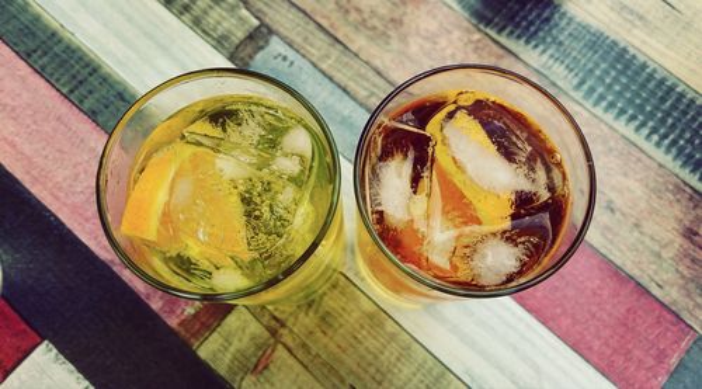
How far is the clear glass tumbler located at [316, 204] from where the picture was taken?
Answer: 29 cm.
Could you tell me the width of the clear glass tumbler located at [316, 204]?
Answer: 8 cm.
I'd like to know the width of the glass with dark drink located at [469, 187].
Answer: 8 cm.
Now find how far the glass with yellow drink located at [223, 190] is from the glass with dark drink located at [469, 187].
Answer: 8 cm.
